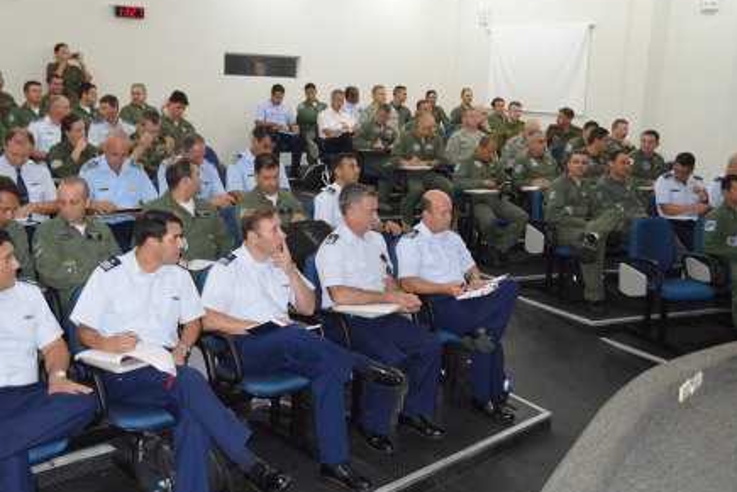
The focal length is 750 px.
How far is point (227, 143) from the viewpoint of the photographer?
10762 millimetres

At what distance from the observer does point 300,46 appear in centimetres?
1113

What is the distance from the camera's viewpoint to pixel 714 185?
7.26m

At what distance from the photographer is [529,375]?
15.4ft

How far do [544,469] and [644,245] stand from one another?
2426 millimetres

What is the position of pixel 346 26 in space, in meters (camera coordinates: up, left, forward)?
(3.38, 0.34, 11.53)

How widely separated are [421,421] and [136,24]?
764 cm

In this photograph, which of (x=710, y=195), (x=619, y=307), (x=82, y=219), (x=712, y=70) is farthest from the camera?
(x=712, y=70)

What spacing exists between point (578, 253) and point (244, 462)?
12.2 ft

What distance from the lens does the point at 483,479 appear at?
3.46 m

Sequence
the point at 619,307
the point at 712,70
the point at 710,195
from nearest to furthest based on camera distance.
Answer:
the point at 619,307
the point at 710,195
the point at 712,70

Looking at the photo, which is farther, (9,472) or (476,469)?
(476,469)

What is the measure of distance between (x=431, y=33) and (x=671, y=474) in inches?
453

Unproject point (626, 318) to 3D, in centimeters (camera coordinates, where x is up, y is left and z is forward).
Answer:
(-55, -197, 584)

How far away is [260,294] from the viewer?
346 centimetres

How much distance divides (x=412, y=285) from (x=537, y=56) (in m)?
7.85

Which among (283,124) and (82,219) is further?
(283,124)

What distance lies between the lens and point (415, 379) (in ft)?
12.0

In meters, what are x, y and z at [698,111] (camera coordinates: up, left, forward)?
(1.63, -4.00, 9.22)

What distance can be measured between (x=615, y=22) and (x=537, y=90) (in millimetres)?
1524

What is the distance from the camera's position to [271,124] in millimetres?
10357

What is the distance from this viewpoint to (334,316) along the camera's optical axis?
3.55 m

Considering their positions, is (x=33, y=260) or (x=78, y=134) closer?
(x=33, y=260)
